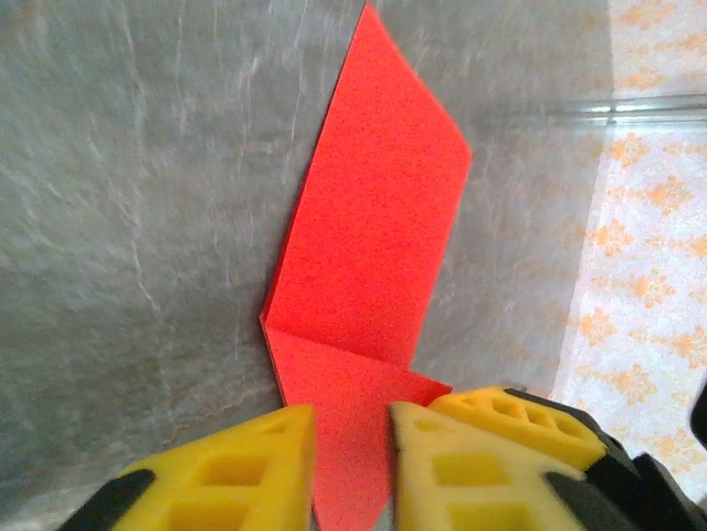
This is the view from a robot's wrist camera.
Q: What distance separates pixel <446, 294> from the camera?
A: 9.0 in
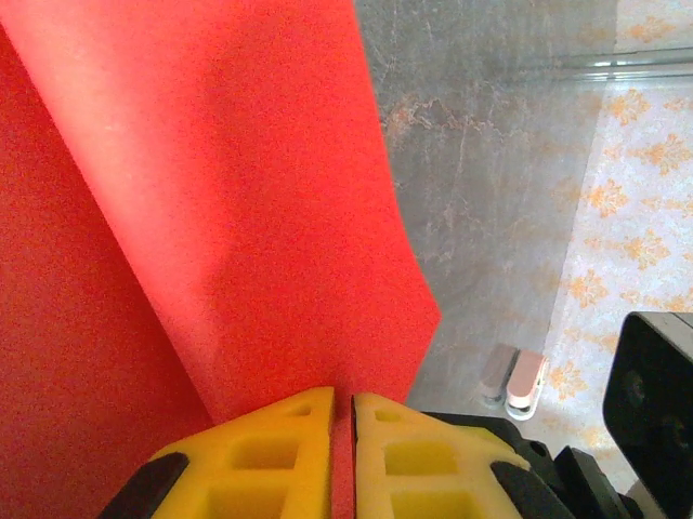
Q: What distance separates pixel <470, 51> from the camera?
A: 7.0 in
